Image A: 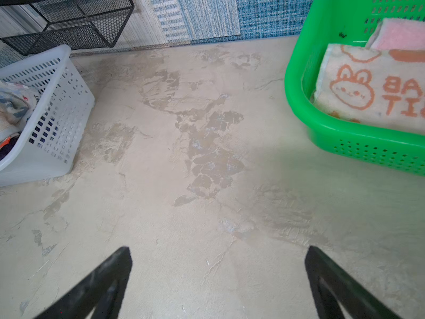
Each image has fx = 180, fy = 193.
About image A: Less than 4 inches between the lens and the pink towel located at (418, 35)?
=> No
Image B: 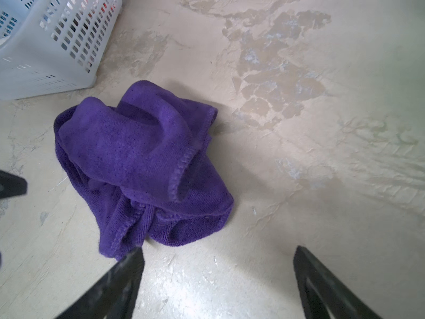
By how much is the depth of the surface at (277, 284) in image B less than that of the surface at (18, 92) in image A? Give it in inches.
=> 12.0 inches
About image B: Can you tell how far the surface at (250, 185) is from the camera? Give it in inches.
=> Approx. 6.6 inches
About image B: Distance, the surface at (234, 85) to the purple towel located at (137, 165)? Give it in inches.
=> Approx. 5.6 inches
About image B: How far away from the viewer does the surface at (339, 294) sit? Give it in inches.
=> Approx. 2.5 inches
